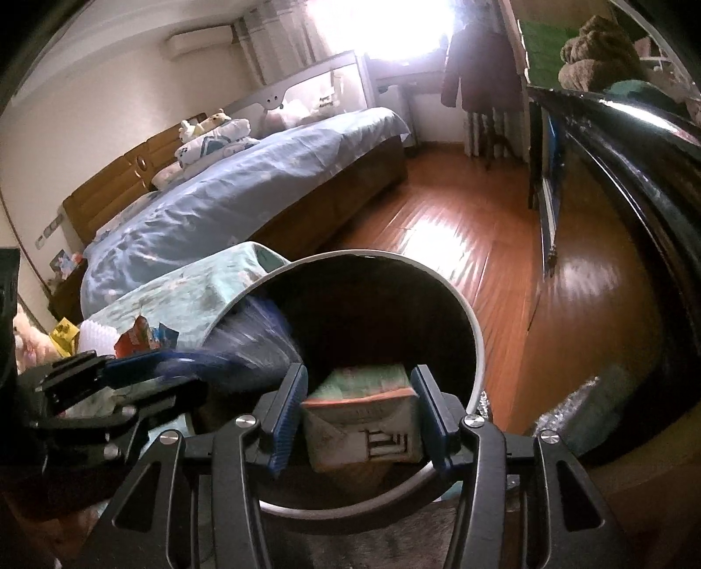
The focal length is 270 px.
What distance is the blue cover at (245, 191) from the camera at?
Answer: About 74 centimetres
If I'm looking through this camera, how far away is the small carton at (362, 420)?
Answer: About 10 centimetres
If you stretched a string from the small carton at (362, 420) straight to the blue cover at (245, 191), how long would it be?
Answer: About 82 centimetres
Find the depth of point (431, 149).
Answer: About 212 centimetres
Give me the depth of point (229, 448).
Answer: About 6 centimetres
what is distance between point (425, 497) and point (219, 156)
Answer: About 198 centimetres
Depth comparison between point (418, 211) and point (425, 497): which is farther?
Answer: Point (418, 211)
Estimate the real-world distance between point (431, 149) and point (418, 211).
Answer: About 126 centimetres
